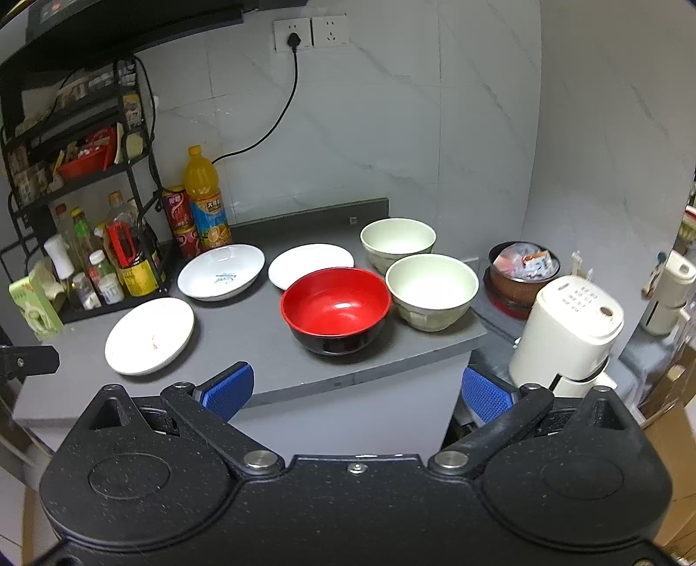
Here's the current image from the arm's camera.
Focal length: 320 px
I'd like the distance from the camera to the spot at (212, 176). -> 63 centimetres.
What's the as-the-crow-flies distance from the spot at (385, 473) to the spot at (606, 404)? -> 7 centimetres.
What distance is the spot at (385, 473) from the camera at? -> 5 centimetres.
